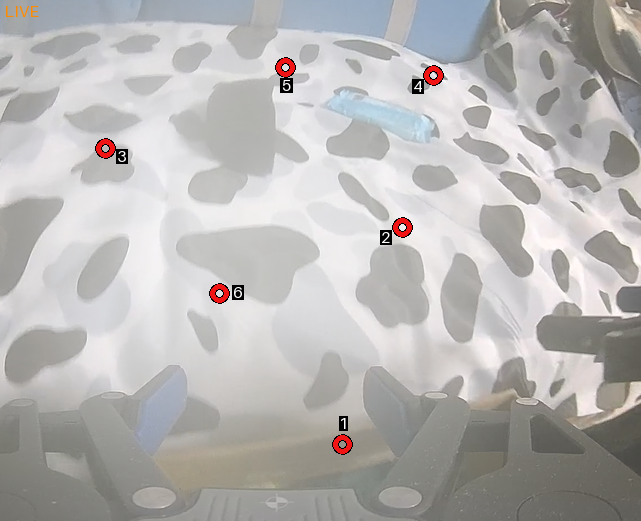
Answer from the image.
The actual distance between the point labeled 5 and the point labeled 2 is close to 314 millimeters.
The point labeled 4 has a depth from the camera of 577 millimeters.
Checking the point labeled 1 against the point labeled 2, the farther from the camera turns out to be the point labeled 2.
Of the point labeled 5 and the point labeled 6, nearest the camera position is the point labeled 6.
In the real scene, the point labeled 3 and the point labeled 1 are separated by 320 millimeters, point to point.
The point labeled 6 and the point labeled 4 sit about 490 millimeters from each other.
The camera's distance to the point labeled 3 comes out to 339 millimeters.
